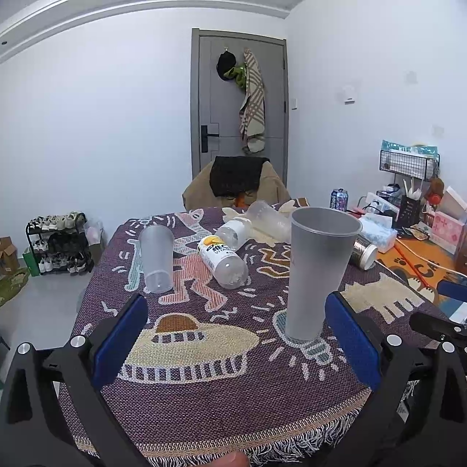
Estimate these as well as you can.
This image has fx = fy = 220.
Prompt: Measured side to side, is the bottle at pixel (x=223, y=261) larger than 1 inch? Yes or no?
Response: yes

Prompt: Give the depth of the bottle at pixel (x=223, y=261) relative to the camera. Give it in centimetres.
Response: 40.7 centimetres

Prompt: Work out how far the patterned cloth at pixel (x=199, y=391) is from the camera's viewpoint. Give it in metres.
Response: 0.221 metres

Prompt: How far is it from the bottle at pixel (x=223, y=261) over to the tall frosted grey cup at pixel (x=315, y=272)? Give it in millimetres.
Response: 205 millimetres

